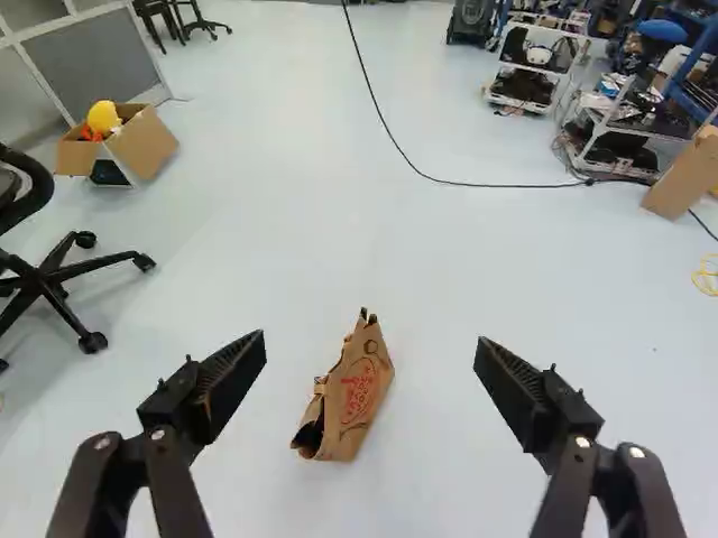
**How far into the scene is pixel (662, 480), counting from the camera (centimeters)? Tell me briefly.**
The picture puts pixel (662, 480) at a depth of 8.7 centimeters.

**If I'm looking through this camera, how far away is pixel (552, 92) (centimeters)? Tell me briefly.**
From the lens, pixel (552, 92) is about 224.2 centimeters away.

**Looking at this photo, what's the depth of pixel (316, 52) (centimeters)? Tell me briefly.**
The scene depth at pixel (316, 52) is 325.2 centimeters.

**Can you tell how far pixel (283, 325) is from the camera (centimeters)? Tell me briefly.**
The camera is separated from pixel (283, 325) by 106.3 centimeters.

